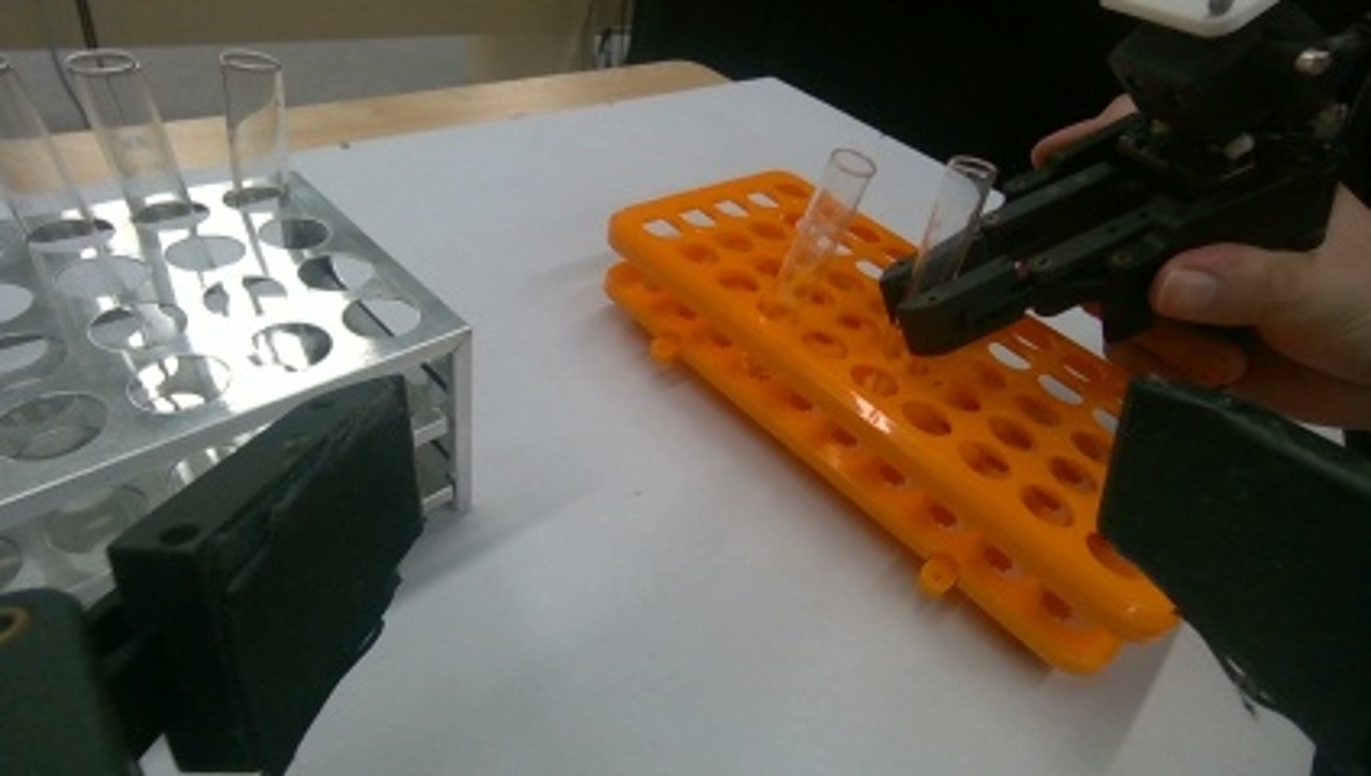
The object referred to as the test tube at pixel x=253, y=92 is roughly 4.1 centimetres long.
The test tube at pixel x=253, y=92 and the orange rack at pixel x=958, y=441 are 23.5 centimetres apart.
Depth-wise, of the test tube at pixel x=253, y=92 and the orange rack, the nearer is the test tube.
